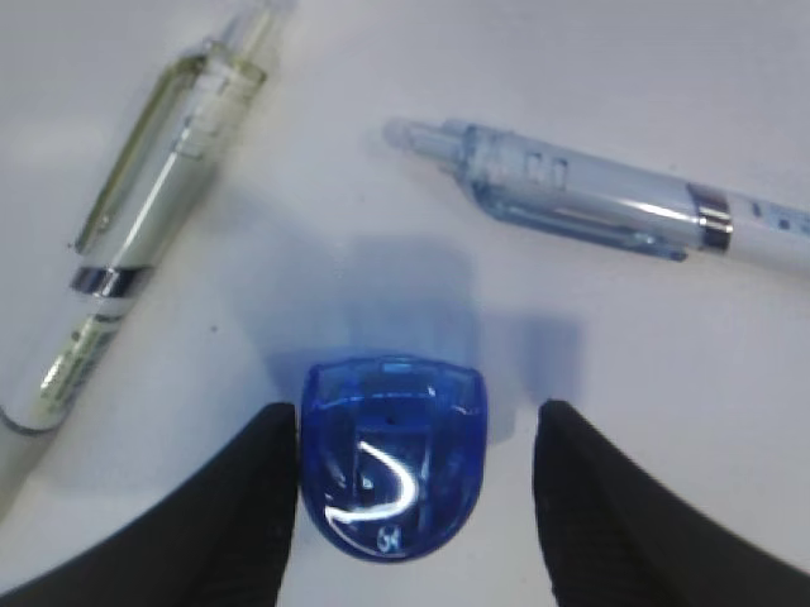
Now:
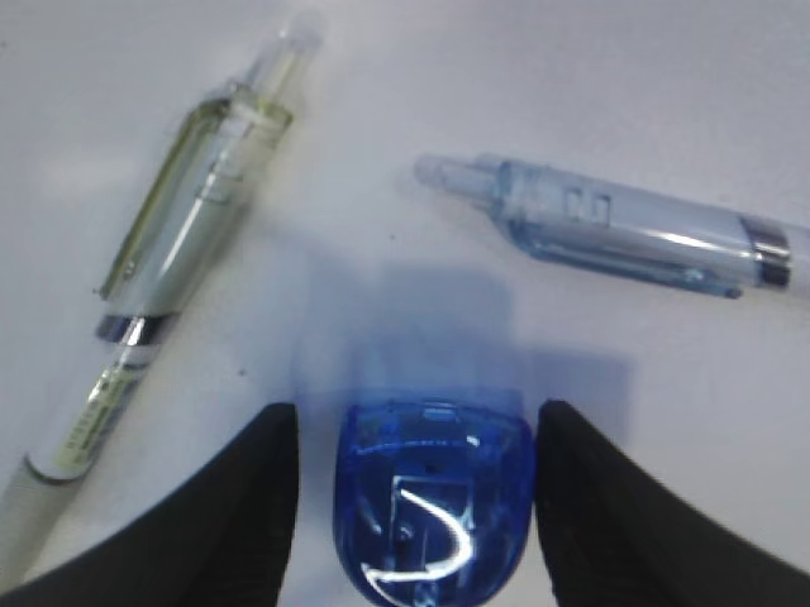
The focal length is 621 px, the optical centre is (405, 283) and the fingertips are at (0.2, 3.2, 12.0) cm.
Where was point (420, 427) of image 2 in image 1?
[379, 381]
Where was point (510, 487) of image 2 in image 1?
[465, 435]
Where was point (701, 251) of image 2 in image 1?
[650, 215]
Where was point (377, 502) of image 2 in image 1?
[340, 453]
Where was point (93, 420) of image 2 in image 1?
[66, 371]
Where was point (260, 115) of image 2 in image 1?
[234, 72]
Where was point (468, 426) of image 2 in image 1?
[425, 378]
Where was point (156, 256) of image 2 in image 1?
[130, 209]
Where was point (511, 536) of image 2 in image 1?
[468, 479]
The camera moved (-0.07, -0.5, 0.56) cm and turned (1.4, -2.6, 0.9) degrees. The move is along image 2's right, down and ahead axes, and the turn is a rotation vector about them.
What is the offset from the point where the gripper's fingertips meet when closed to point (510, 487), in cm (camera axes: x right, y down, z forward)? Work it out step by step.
Match in image 1: (465, 435)
Lens distortion: small
Corrected for the turn = (465, 435) rotated by (-1.4, 2.6, -0.9) degrees = (497, 451)
Disparity in y = 451 - 487 = -36 px
Pixels from centre = 451 - 283 = 168 px
Depth = (focal length × move down - pixels from centre × move ahead) / disparity = (621 × (-0.5) - 168 × 0.56) / (-36) = (-310.5 - 94.08) / (-36) = -404.58 / (-36) = 11.2 cm
Right of the camera = (x - centre x) × depth / focal length = (510 - 405) × 11.2 / 621 = 1.9 cm
Down from the camera = (y - centre y) × depth / focal length = (487 - 283) × 11.2 / 621 = 3.7 cm
Offset = (right, down, depth) - fingertips = (1.9, 3.7, 11.2) - (0.2, 3.2, 12.0) = (1.7, 0.5, -0.8) cm
Between the fingers? yes
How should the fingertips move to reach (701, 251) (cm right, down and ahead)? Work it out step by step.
Match in image 1: (650, 215)
Lens distortion: small
Corrected for the turn = (650, 215) rotated by (-1.4, 2.6, -0.9) degrees = (682, 225)
Disparity in y = 225 - 251 = -26 px
Pixels from centre = 225 - 283 = -58 px
Depth = (focal length × move down - pixels from centre × move ahead) / disparity = (621 × (-0.5) - (-58) × 0.56) / (-26) = (-310.5 - (-32.48)) / (-26) = -278.02 / (-26) = 10.7 cm
Right of the camera = (x - centre x) × depth / focal length = (701 - 405) × 10.7 / 621 = 5.1 cm
Down from the camera = (y - centre y) × depth / focal length = (251 - 283) × 10.7 / 621 = -0.6 cm
Offset = (right, down, depth) - fingertips = (5.1, -0.6, 10.7) - (0.2, 3.2, 12.0) = (4.9, -3.8, -1.3) cm
Between the fingers? no
